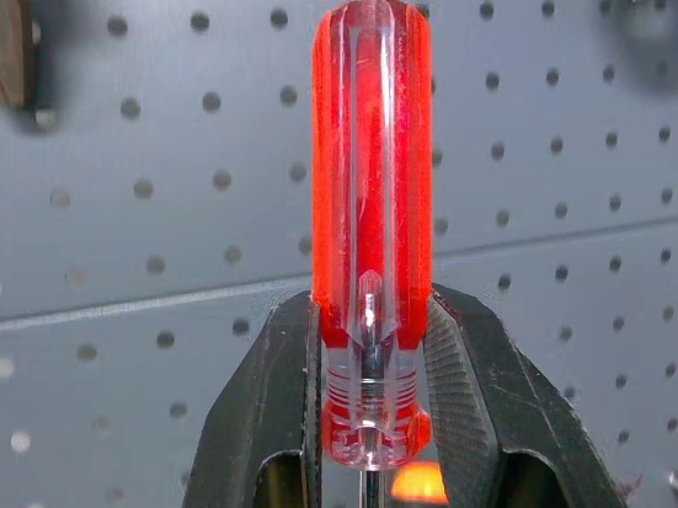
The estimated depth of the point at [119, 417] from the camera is 17 centimeters.
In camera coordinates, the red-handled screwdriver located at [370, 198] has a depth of 9 centimeters.
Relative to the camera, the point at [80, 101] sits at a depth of 16 centimeters.
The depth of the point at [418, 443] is 10 centimeters.
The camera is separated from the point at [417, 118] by 9 centimeters.
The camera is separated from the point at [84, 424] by 17 centimeters.
